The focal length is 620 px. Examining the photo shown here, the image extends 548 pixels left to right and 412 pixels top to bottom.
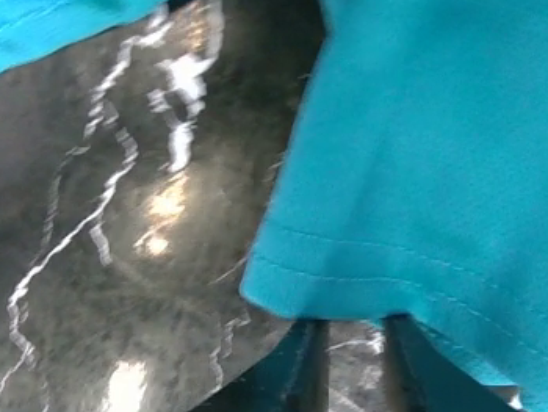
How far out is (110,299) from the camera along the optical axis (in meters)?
0.163

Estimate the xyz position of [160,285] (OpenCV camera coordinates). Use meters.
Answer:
(-0.028, 0.020, 0.159)

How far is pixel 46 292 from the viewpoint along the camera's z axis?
16.6 centimetres

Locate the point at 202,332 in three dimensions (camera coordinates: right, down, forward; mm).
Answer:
(-18, 33, 161)

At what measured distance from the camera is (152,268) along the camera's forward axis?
158 mm

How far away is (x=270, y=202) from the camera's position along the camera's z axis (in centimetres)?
14.5

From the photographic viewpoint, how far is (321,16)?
12.9 centimetres

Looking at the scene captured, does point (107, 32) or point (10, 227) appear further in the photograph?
point (10, 227)

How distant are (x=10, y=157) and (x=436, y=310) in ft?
0.349

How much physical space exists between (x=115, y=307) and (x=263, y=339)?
1.55 inches

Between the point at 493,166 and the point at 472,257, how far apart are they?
2.1 centimetres

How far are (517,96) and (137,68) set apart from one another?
8.2cm

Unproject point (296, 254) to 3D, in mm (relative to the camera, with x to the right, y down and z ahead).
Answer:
(5, 11, 141)

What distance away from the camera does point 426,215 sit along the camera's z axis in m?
0.132

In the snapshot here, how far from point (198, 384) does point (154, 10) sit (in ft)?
0.311

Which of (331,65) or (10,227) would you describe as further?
(10,227)

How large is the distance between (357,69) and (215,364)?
0.085 meters

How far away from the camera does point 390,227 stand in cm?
13.5

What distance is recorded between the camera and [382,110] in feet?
0.425

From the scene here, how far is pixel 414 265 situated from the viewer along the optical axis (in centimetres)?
13.6
